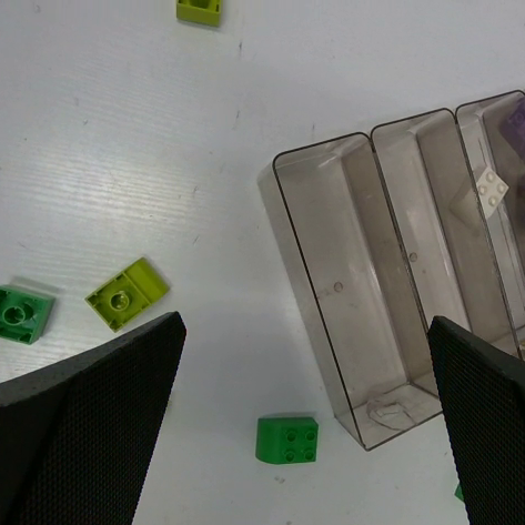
Query: how much distance between gripper fingers and the green brick @ (x=16, y=316)
A rough figure will do.
Result: Around 250 mm
